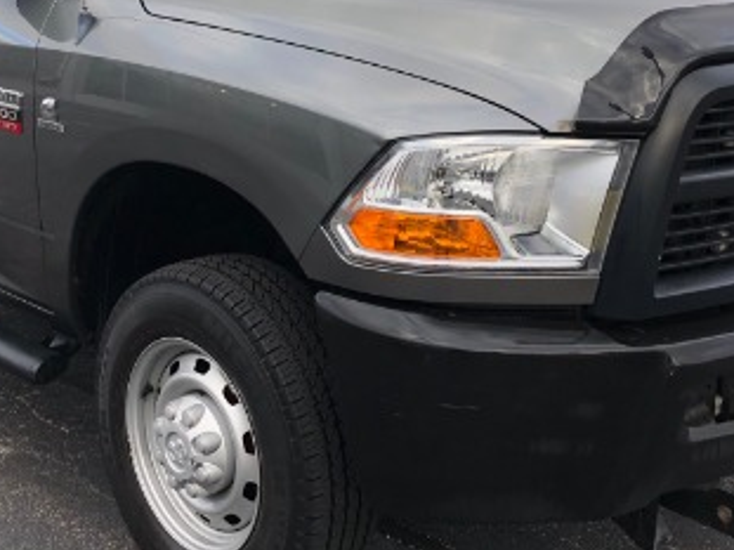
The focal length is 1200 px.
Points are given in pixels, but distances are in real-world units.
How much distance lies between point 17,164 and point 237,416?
0.97 m

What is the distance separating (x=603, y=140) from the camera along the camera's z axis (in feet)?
7.13

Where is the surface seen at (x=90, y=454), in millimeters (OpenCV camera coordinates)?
(-841, 545, 3677)

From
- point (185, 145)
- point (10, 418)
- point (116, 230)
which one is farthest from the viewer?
point (10, 418)

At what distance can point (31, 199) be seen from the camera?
10.2ft

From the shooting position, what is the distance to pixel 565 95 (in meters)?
2.20

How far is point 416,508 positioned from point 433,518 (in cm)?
4

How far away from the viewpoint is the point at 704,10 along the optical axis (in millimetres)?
2358

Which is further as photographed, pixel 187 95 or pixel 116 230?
pixel 116 230

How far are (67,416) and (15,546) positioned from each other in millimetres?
868

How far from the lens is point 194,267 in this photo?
2.69m

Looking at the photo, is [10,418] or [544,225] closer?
[544,225]

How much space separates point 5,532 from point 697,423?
72.4 inches

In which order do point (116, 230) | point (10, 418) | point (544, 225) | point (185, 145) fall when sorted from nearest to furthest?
point (544, 225) → point (185, 145) → point (116, 230) → point (10, 418)

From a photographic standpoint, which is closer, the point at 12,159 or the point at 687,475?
the point at 687,475

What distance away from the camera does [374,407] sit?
2.31 m

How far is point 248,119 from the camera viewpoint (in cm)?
244

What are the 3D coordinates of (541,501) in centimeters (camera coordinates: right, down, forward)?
(33, 42, 234)

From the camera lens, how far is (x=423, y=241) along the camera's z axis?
2.21m

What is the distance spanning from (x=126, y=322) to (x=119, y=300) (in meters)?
0.14

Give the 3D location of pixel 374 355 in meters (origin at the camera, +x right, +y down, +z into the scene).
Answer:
(0.01, 0.15, 2.26)

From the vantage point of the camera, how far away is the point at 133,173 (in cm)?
284

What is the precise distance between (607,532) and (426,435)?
1.28 meters
